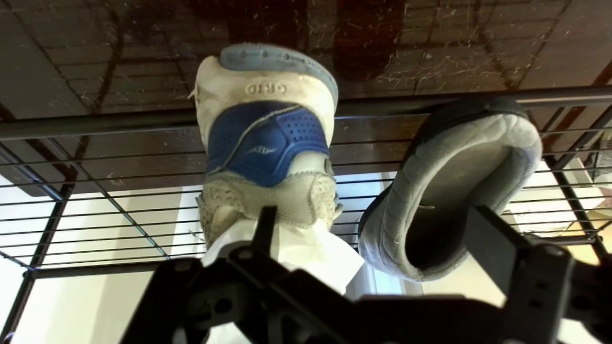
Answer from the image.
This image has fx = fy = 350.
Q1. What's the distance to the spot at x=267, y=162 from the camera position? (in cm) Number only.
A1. 17

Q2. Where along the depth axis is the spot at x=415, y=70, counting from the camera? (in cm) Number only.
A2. 41

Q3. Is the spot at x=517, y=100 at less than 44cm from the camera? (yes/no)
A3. Yes.

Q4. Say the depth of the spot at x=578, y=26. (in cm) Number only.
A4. 38

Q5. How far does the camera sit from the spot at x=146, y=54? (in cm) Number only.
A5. 38

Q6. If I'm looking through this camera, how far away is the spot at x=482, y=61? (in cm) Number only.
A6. 41

